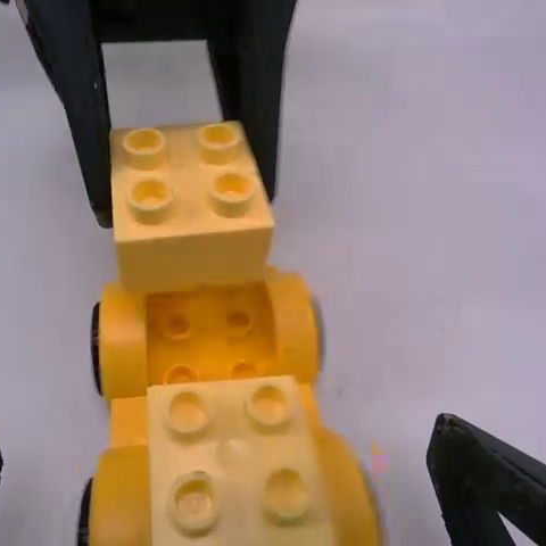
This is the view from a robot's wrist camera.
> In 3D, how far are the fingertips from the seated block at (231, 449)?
Around 9 millimetres to the seated block at (231, 449).
